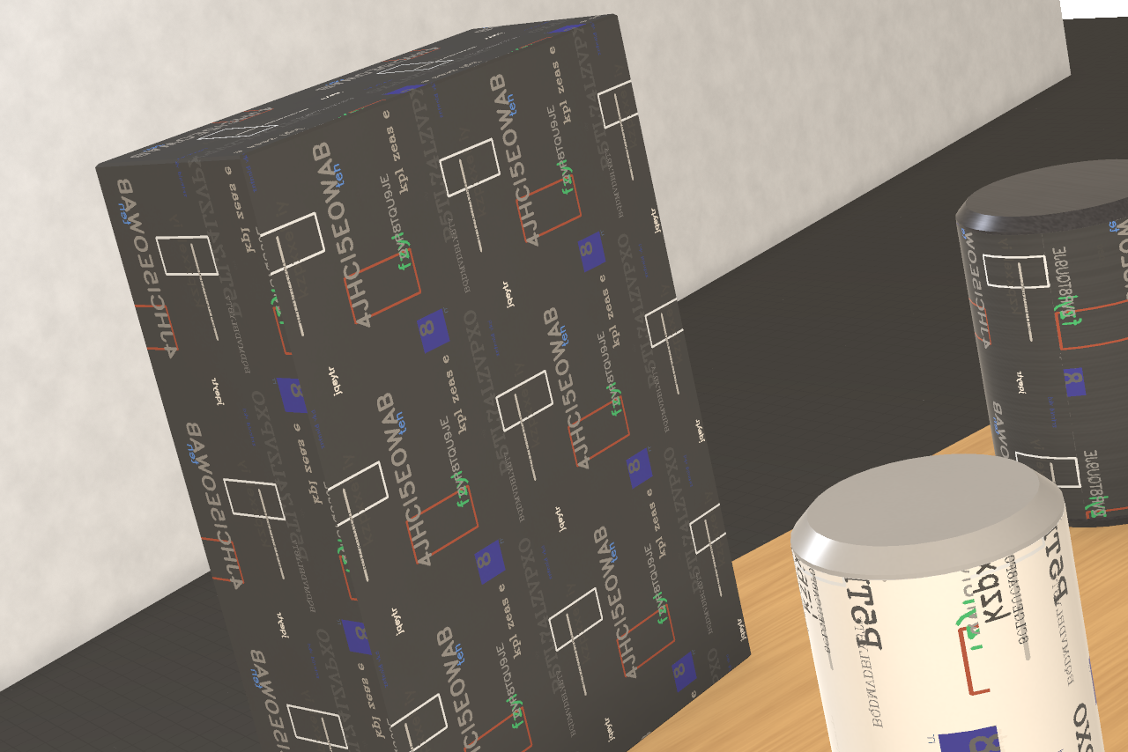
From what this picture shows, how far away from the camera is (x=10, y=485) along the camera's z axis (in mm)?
3075

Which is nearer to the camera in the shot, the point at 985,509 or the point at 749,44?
the point at 985,509

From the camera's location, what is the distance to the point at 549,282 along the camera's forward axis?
59.6cm

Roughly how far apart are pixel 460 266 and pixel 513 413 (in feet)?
0.150

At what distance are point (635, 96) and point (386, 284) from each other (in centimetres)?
367.4

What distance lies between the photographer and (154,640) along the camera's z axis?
312.9 cm

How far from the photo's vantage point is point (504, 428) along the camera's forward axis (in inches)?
23.00

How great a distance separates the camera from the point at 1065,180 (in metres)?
0.715

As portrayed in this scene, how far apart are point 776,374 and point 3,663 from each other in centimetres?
140.5

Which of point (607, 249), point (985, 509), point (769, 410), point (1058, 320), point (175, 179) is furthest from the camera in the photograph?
point (769, 410)

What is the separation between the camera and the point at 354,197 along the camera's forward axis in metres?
0.540

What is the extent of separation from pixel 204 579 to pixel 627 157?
2.803 m

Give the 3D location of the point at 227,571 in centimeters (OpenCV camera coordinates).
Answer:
(-9.2, 5.4, 57.9)

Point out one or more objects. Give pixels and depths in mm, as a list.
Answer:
- box (438, 401): 565 mm

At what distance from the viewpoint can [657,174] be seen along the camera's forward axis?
4.240m

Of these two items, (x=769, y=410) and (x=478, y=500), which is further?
(x=769, y=410)

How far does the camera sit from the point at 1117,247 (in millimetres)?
677

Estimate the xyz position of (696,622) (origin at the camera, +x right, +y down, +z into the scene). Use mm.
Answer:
(41, 76, 651)
